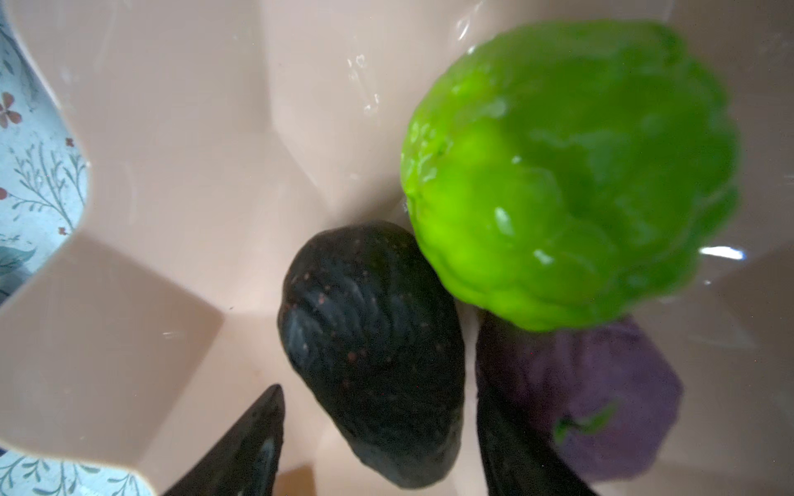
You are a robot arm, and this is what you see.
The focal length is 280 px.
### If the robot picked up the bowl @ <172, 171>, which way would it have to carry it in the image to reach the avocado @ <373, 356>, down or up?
down

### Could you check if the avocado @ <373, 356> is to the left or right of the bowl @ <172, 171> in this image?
right

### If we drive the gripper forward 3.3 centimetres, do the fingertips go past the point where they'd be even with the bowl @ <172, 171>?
yes

